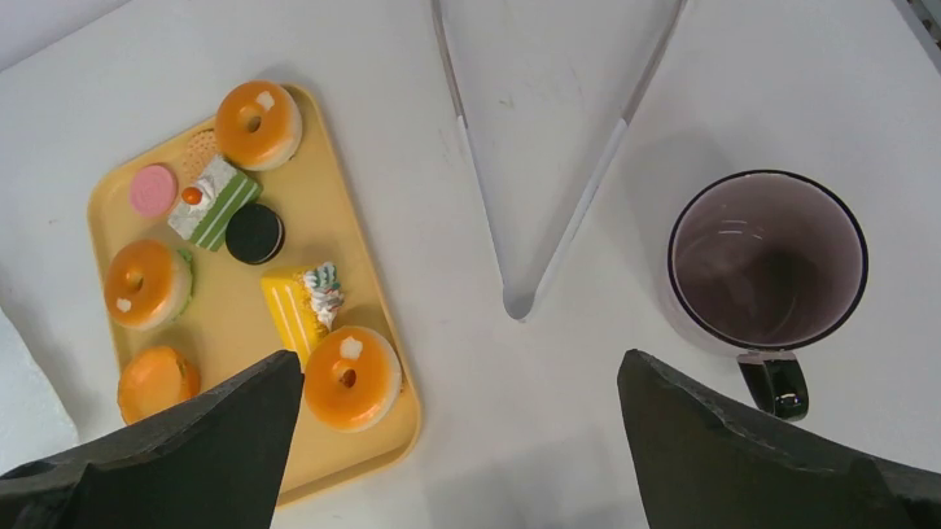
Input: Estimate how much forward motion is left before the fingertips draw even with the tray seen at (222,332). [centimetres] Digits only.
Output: 16.3
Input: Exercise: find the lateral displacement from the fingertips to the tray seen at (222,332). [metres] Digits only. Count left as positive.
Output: 0.182
